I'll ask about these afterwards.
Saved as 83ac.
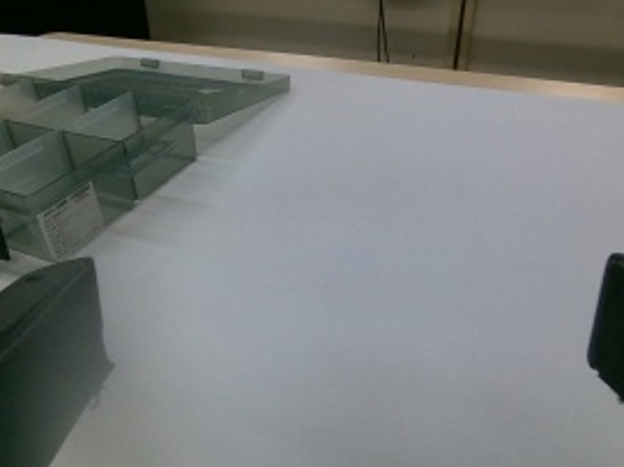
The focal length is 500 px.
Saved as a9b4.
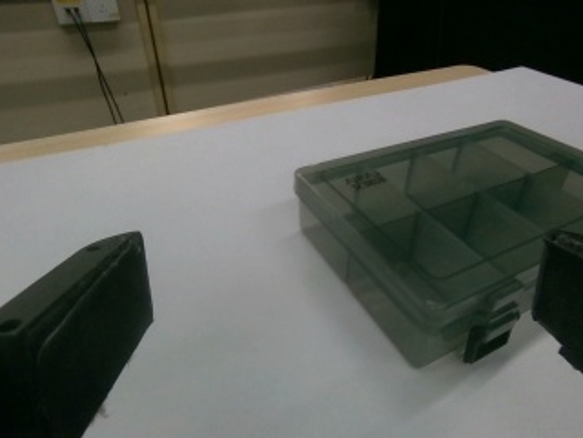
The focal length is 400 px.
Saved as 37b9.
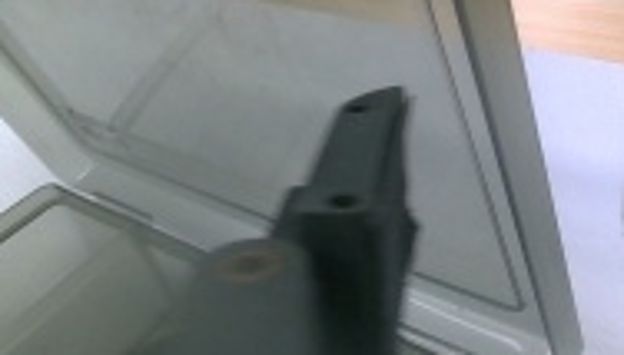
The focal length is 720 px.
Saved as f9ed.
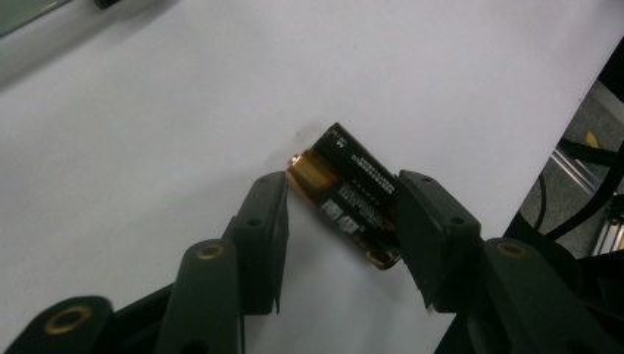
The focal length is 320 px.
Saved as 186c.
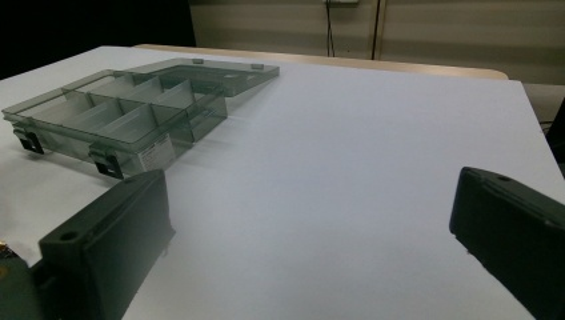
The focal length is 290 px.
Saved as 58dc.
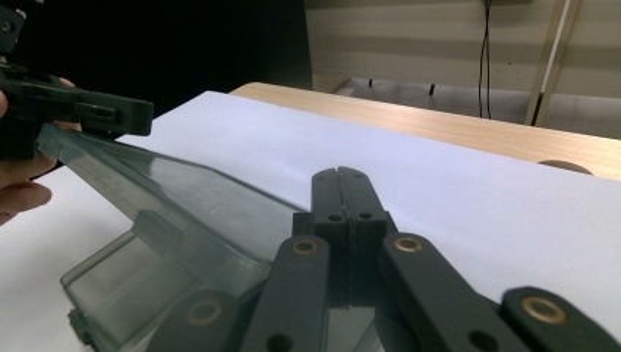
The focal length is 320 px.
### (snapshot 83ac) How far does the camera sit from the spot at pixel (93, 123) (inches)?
12 inches

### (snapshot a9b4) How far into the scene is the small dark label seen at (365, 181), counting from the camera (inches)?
10 inches

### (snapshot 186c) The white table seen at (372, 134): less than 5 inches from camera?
No

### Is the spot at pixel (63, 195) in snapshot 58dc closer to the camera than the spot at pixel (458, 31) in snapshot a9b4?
Yes

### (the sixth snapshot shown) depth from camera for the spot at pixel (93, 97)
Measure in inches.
8 inches

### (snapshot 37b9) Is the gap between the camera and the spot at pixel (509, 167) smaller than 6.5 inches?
Yes

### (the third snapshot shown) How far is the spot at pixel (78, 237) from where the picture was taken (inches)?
11 inches

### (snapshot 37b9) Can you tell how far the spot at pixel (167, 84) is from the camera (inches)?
8 inches

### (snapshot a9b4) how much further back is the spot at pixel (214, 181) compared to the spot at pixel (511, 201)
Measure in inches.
3 inches

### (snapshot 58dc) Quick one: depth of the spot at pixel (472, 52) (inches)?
51 inches

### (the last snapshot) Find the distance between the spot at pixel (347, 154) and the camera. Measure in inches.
14 inches

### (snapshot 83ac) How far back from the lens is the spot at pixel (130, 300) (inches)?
9 inches

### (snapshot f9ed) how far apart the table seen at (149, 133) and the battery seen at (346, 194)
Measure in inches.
3 inches

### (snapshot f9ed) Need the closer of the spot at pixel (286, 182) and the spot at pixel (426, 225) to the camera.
The spot at pixel (426, 225)

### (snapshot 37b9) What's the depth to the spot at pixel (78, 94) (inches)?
10 inches

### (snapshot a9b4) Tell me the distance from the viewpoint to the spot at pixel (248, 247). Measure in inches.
10 inches

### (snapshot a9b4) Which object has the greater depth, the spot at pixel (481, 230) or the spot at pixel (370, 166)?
The spot at pixel (370, 166)

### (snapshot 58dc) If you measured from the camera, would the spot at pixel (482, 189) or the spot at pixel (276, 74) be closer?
The spot at pixel (482, 189)

